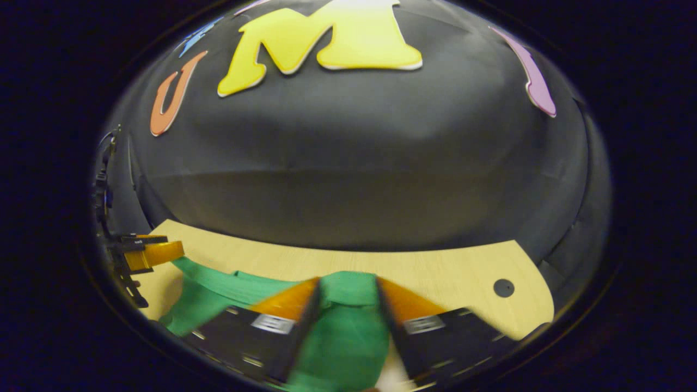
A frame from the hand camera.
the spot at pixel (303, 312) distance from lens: 7.4 centimetres
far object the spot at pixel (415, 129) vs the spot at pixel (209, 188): the spot at pixel (209, 188)
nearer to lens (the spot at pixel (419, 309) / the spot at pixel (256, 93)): the spot at pixel (419, 309)
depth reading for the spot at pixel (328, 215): 28.4 centimetres
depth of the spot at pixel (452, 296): 19.8 centimetres
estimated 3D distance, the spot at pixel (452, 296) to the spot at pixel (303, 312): 24.8 centimetres
